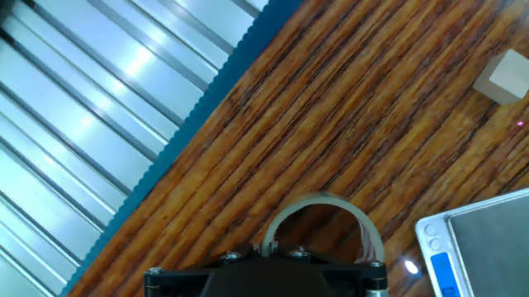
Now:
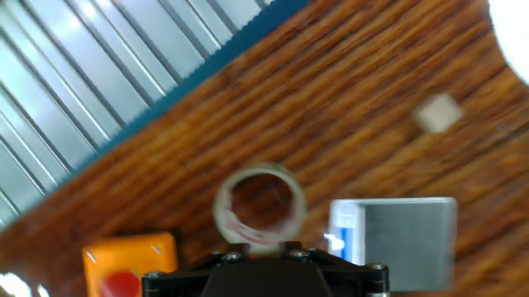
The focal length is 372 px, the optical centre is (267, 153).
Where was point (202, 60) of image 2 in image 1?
[201, 93]
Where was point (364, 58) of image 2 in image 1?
[393, 38]
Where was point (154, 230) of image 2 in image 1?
out of view
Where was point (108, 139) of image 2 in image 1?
[114, 213]
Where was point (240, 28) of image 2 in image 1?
[236, 45]
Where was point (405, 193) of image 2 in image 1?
[499, 189]
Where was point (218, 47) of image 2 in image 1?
[216, 73]
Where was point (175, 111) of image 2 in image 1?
[184, 161]
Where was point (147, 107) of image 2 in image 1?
[151, 164]
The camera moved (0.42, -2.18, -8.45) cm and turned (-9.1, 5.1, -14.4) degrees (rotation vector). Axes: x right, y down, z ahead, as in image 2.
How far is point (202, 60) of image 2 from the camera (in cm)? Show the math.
Match in image 1: (201, 93)
Lens distortion: small
Corrected for the turn = (201, 93) rotated by (9.1, -5.1, 14.4) degrees = (189, 9)
Shift in y = 9 - 60 = -51 px
Pixels from centre = 9 - 153 = -144 px
Depth = (focal length × move down - pixels from centre × move ahead) / shift = (372 × (-2.18) - (-144) × (-8.45)) / (-51) = (-810.96 - 1216.8) / (-51) = -2027.76 / (-51) = 39.8 cm
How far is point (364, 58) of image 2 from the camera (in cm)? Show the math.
Match in image 1: (393, 38)
Lens distortion: small
Corrected for the turn = (393, 38) rotated by (9.1, -5.1, 14.4) degrees = (396, 7)
Shift in y = 7 - 58 = -51 px
Pixels from centre = 7 - 153 = -146 px
Depth = (focal length × move down - pixels from centre × move ahead) / shift = (372 × (-2.18) - (-146) × (-8.45)) / (-51) = (-810.96 - 1233.7) / (-51) = -2044.66 / (-51) = 40.1 cm
